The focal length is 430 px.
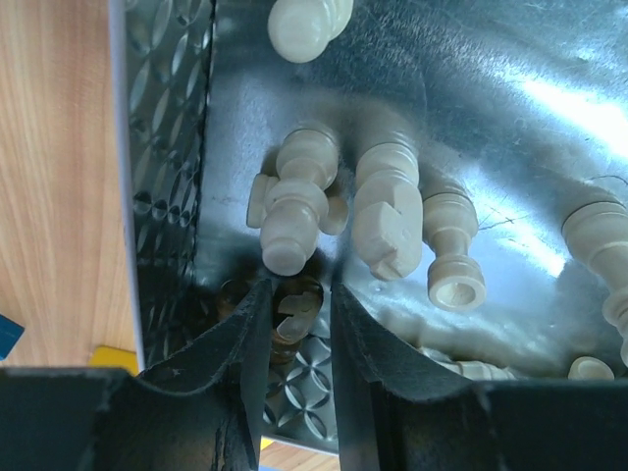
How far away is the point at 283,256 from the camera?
0.320 ft

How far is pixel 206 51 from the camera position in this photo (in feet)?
0.352

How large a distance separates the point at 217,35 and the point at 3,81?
0.245 ft

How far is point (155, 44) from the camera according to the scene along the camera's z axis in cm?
8.6

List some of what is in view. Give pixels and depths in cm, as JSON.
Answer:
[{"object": "metal tin", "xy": [492, 129], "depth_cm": 11.1}]

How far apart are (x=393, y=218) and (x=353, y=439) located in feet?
0.157

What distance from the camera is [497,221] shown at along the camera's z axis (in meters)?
0.129

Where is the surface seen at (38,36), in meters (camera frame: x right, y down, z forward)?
(-0.078, -0.056, 0.117)

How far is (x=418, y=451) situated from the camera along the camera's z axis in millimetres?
48

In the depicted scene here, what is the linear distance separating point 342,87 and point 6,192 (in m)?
0.139

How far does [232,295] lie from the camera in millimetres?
157

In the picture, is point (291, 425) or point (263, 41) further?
point (291, 425)

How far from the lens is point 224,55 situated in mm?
110

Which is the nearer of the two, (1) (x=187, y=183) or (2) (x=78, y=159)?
(1) (x=187, y=183)

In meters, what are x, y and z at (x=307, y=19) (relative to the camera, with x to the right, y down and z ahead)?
(-0.001, -0.045, 0.089)

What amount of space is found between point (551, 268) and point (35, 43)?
0.558 ft

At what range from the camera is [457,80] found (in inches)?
4.13

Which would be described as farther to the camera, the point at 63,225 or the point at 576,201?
the point at 63,225
